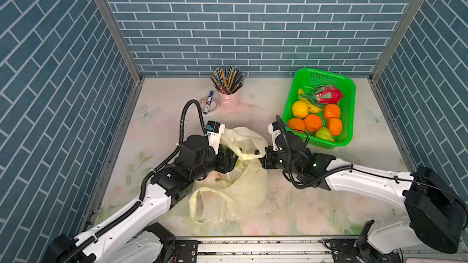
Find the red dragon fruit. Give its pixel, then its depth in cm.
(325, 94), 106.5 cm
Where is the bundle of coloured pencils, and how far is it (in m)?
(228, 80), 1.056 m
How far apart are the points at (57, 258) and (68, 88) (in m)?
0.546
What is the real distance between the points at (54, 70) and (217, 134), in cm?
51.5
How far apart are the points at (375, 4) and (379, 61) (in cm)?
30.6
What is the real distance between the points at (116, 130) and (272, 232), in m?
0.771
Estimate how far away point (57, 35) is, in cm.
74.0
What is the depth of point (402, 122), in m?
1.069
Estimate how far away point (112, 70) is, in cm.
105.6
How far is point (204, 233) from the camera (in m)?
0.792
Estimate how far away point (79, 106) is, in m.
0.842
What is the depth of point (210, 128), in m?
0.709
